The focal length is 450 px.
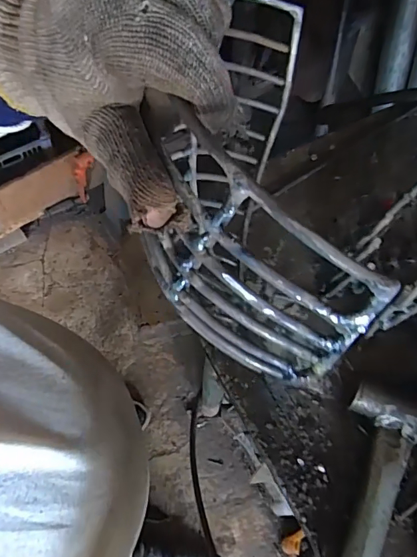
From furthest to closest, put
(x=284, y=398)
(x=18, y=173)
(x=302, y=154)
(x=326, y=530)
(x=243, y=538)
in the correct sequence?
(x=18, y=173)
(x=243, y=538)
(x=302, y=154)
(x=284, y=398)
(x=326, y=530)

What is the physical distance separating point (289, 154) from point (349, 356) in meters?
0.21

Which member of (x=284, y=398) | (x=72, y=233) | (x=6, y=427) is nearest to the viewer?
(x=6, y=427)

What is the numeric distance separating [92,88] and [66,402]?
18.0 centimetres

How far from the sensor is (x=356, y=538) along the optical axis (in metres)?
0.32

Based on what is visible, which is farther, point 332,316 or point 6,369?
point 6,369

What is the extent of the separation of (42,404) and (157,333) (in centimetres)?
97.6

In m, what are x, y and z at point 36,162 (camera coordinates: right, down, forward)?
(-0.519, -0.347, 1.322)

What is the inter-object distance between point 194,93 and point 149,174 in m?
0.03

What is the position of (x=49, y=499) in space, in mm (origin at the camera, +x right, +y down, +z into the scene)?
(-84, 115, 237)

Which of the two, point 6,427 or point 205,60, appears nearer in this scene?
point 205,60

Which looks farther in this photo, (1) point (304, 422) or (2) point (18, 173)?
(2) point (18, 173)

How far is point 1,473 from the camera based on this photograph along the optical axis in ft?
0.73

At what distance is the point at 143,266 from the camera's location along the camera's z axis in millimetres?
1256

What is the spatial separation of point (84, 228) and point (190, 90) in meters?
1.39

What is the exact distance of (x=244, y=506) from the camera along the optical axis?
1.14m

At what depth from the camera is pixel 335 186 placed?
462mm

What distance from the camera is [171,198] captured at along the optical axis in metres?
0.17

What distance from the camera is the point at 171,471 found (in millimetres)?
1179

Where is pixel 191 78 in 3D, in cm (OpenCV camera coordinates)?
(-0.7, -7.2, 16.0)

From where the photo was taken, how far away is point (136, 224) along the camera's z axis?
17.4 centimetres

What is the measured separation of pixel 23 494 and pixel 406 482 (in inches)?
10.75

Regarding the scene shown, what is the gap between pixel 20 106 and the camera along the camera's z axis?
23.3 centimetres
